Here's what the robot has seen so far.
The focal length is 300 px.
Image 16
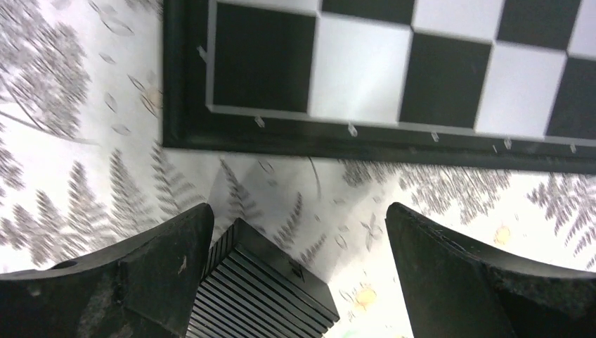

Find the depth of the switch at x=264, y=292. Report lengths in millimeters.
It's about 136 millimetres away.
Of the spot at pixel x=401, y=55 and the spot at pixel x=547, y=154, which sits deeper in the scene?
The spot at pixel x=547, y=154 is more distant.
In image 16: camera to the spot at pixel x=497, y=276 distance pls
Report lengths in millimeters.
About 66 millimetres from the camera.
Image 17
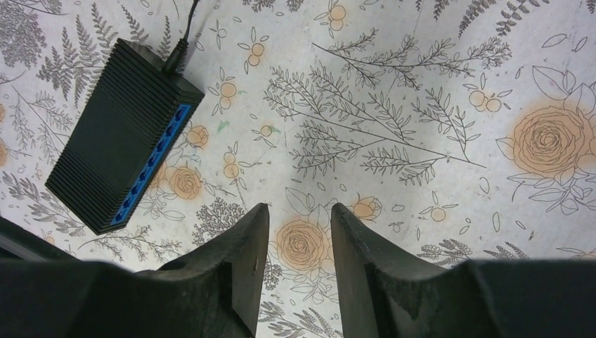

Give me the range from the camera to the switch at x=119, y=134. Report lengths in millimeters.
About 226 millimetres.
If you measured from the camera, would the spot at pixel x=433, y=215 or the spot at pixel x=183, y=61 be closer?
Should be the spot at pixel x=433, y=215.
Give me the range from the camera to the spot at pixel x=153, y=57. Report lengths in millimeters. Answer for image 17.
Somewhere near 229 millimetres.
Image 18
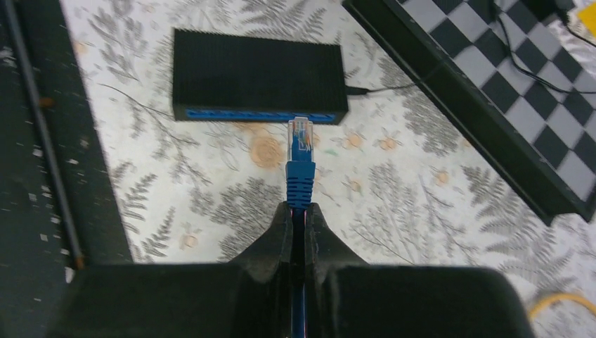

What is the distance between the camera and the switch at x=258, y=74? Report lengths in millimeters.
It's 239 millimetres away.
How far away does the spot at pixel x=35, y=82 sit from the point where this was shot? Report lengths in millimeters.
I'd estimate 234 millimetres.
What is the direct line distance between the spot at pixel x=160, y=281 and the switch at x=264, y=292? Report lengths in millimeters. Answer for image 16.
I get 53 millimetres.
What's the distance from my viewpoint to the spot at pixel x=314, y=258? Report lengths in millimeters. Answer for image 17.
About 226 millimetres.
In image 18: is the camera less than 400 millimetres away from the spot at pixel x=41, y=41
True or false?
True.
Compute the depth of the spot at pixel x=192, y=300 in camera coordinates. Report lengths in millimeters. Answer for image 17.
Depth: 49 millimetres.
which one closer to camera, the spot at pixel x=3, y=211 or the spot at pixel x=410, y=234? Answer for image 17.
That would be the spot at pixel x=410, y=234.
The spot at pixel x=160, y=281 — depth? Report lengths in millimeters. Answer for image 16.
Maybe 95 millimetres.
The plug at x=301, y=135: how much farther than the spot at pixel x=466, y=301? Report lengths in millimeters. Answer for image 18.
By about 106 millimetres.
